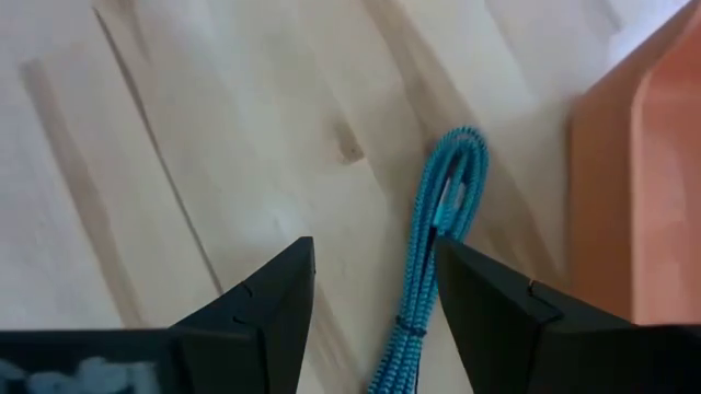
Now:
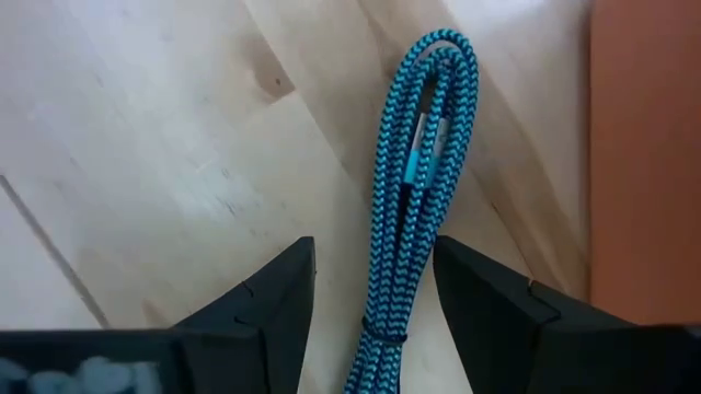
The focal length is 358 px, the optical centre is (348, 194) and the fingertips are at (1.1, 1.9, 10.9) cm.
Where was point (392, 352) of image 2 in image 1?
[415, 341]
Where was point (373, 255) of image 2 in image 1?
[407, 271]
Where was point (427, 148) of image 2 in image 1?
[450, 202]
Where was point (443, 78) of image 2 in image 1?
[463, 157]
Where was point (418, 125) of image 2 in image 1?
[445, 186]
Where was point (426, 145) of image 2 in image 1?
[450, 200]
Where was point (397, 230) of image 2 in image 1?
[425, 256]
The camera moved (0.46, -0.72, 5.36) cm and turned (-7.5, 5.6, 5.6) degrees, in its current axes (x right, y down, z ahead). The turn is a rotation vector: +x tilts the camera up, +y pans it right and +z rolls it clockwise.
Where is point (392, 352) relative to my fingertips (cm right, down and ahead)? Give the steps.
In image 1: (415, 341)
Lens distortion: small
Corrected for the turn = (415, 341) rotated by (7.5, -5.6, -5.6) degrees = (388, 282)
Disparity in y = 282 - 352 = -70 px
Pixels from centre = 282 - 194 = 88 px
Depth = (focal length * move down - pixels from centre * move ahead) / disparity = (358 * (-0.72) - 88 * 5.36) / (-70) = (-257.76 - 471.68) / (-70) = -729.44 / (-70) = 10.4 cm
Right of the camera = (x - centre x) * depth / focal length = (392 - 348) * 10.4 / 358 = 1.3 cm
Down from the camera = (y - centre y) * depth / focal length = (352 - 194) * 10.4 / 358 = 4.6 cm
Offset = (right, down, depth) - fingertips = (1.3, 4.6, 10.4) - (1.1, 1.9, 10.9) = (0.2, 2.7, -0.5) cm
Between the fingers? no
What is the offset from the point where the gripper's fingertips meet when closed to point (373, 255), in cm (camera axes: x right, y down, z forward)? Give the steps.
In image 1: (407, 271)
Lens distortion: small
Corrected for the turn = (407, 271) rotated by (7.5, -5.6, -5.6) degrees = (376, 218)
Disparity in y = 218 - 255 = -37 px
Pixels from centre = 218 - 194 = 24 px
Depth = (focal length * move down - pixels from centre * move ahead) / disparity = (358 * (-0.72) - 24 * 5.36) / (-37) = (-257.76 - 128.64) / (-37) = -386.4 / (-37) = 10.4 cm
Right of the camera = (x - centre x) * depth / focal length = (373 - 348) * 10.4 / 358 = 0.7 cm
Down from the camera = (y - centre y) * depth / focal length = (255 - 194) * 10.4 / 358 = 1.8 cm
Offset = (right, down, depth) - fingertips = (0.7, 1.8, 10.4) - (1.1, 1.9, 10.9) = (-0.4, -0.1, -0.5) cm
Between the fingers? yes
